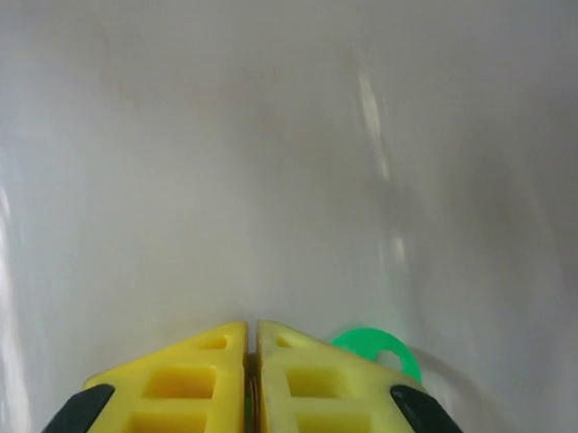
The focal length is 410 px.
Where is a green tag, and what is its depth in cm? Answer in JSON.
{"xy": [378, 349], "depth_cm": 9.9}
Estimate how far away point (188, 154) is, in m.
0.10
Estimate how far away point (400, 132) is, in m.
0.11
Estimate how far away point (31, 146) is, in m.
0.09
